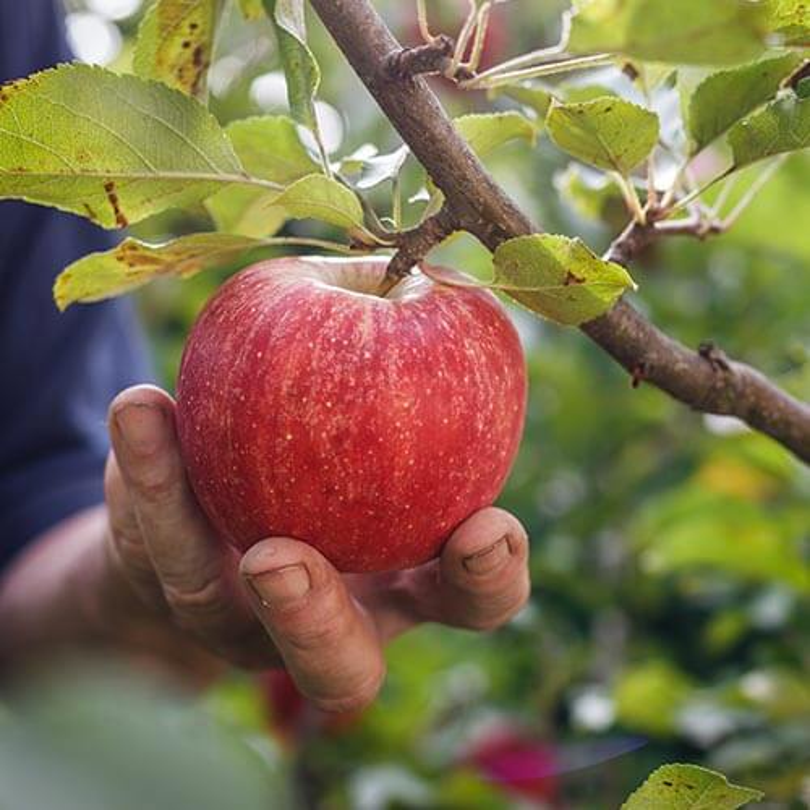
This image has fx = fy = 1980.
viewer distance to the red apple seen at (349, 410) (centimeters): 43.9
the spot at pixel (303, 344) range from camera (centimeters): 44.1
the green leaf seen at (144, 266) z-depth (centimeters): 47.3
